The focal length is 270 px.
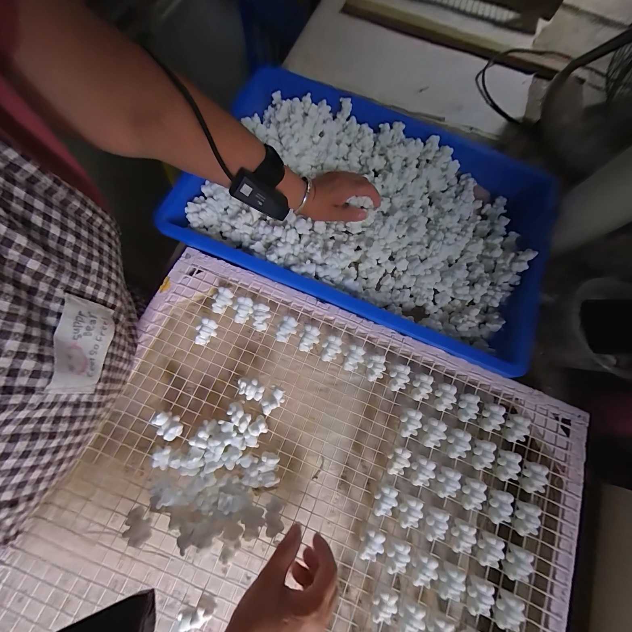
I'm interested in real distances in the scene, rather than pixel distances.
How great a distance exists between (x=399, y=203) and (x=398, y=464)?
401 millimetres

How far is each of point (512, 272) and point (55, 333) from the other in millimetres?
530

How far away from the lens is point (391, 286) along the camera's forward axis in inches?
16.98

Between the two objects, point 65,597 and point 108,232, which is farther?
point 65,597

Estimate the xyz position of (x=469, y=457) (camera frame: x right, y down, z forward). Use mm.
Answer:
(193, 178, 335)

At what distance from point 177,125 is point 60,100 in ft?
0.30

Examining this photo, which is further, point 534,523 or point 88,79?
point 534,523

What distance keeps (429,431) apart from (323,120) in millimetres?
528

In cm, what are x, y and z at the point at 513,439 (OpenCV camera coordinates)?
(24.9, 15.6, 33.5)

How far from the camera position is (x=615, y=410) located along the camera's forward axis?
36.7 centimetres

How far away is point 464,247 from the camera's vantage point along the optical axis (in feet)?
1.44

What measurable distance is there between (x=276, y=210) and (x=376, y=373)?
247 mm

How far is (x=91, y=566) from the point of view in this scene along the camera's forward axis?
0.29m

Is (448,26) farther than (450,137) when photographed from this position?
Yes

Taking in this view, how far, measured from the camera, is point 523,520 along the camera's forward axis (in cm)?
30.9

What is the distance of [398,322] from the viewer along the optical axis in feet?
1.19

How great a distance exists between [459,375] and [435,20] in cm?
71.6

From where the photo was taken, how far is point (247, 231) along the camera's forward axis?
42.7 cm

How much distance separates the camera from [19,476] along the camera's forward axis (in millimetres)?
160

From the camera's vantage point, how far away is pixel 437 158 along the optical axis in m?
0.45

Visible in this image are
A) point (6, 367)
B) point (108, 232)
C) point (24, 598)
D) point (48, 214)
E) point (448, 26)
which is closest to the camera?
point (6, 367)

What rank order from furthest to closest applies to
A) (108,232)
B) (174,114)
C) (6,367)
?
(174,114), (108,232), (6,367)

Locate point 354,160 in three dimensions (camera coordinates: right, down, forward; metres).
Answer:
(0.068, -0.276, 0.470)
